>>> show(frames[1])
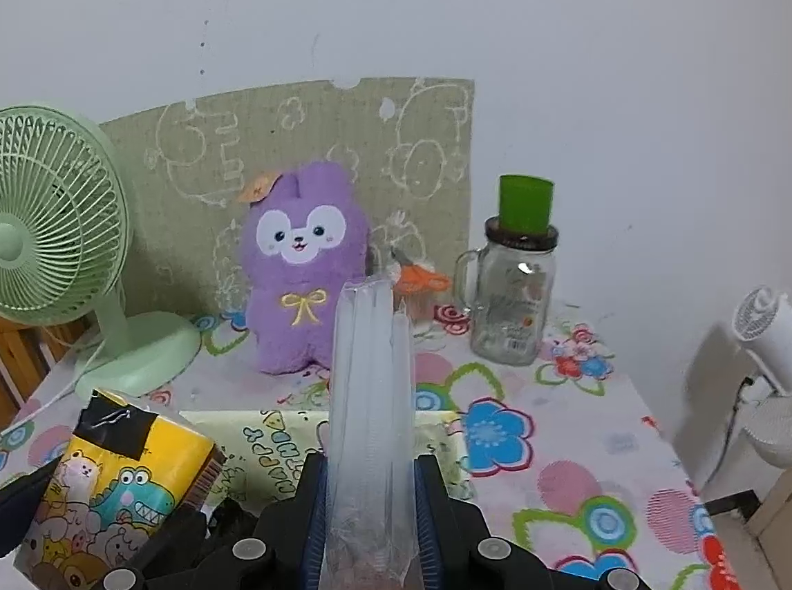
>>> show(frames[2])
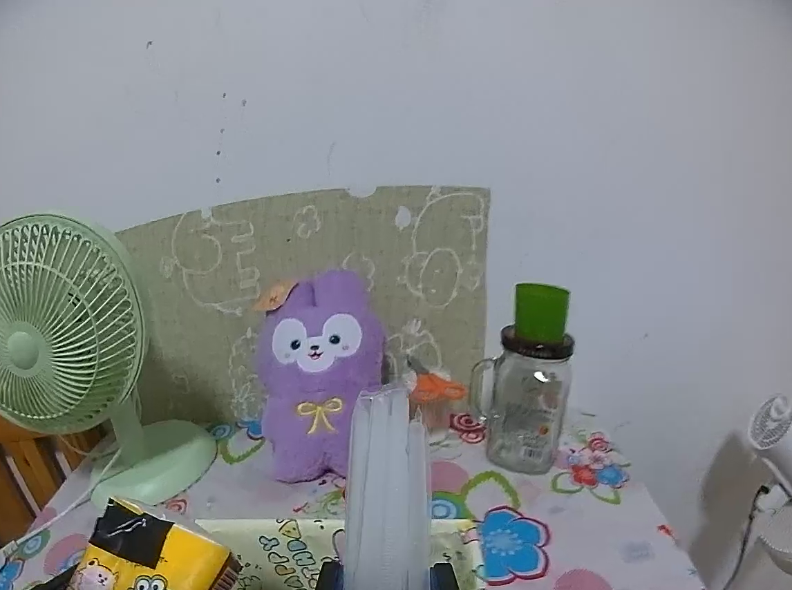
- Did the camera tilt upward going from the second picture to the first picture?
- No.
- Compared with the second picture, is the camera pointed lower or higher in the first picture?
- Lower.
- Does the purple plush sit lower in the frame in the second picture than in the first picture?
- Yes.
